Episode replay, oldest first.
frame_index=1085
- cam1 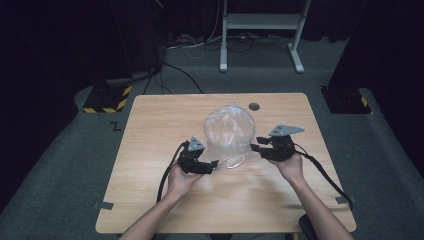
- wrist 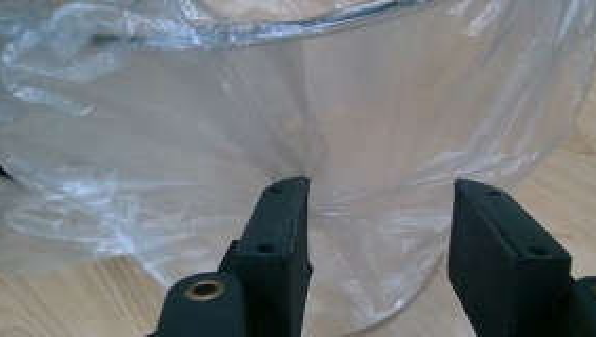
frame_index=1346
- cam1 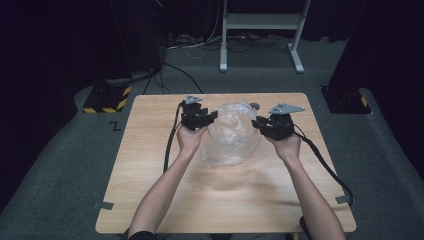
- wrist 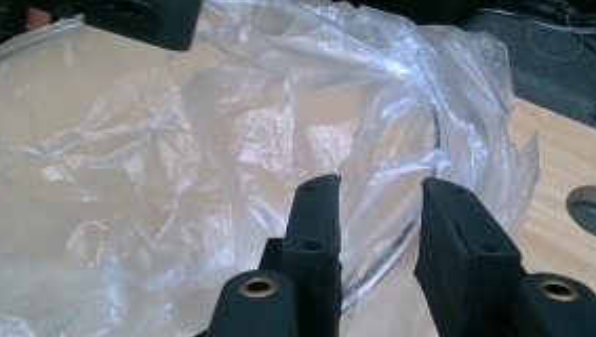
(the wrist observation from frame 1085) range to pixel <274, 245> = 2.9 inches
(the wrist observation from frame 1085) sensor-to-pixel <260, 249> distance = 2.9 inches
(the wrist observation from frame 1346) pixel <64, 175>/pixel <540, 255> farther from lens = pixel <540, 255>
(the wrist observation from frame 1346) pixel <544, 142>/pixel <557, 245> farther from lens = pixel <544, 142>
